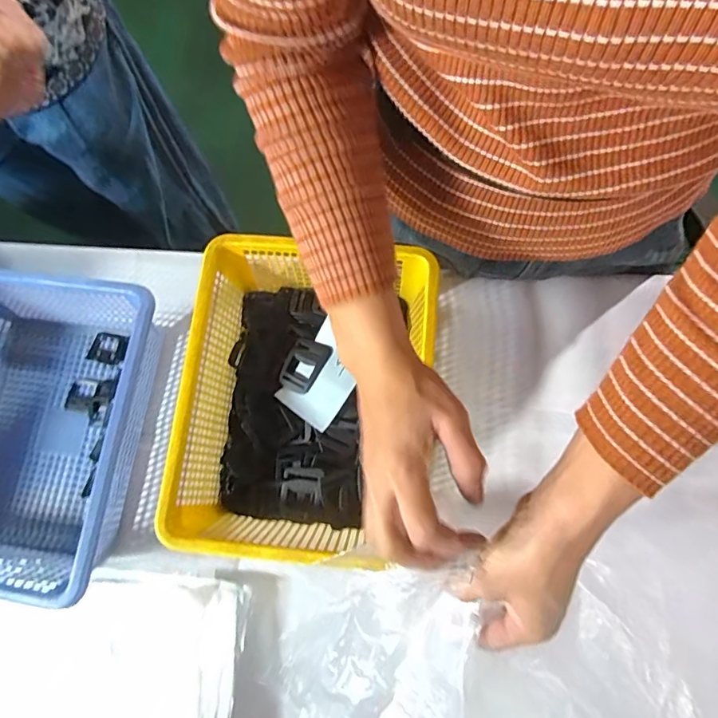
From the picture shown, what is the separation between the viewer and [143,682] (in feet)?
1.385

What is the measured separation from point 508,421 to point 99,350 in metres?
0.421

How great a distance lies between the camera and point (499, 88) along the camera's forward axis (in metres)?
0.262

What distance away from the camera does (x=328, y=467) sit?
442mm

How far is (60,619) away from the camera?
1.426ft

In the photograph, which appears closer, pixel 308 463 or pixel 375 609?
pixel 375 609

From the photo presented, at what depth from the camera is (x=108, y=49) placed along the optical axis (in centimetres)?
63.3

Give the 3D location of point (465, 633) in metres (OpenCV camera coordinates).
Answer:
(0.073, 0.187, 0.334)

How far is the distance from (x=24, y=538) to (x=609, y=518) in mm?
501

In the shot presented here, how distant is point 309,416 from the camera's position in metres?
0.449

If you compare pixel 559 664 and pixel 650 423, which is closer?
pixel 650 423

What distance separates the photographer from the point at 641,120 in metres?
0.270

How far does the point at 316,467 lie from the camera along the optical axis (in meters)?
0.441

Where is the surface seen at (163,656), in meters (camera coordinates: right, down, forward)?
(-0.170, 0.259, 0.426)

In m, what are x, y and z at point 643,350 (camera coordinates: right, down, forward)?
(0.158, -0.005, 0.272)

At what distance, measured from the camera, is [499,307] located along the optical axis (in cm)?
50.2

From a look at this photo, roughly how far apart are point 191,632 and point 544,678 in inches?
11.49

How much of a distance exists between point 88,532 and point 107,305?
203mm

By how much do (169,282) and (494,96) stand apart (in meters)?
0.391

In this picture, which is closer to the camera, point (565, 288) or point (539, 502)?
point (539, 502)

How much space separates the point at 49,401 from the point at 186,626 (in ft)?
0.863

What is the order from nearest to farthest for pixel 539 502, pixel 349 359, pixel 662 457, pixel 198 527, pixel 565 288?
pixel 662 457
pixel 539 502
pixel 349 359
pixel 198 527
pixel 565 288

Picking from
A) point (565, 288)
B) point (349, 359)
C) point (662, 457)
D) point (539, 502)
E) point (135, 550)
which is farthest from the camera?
point (565, 288)
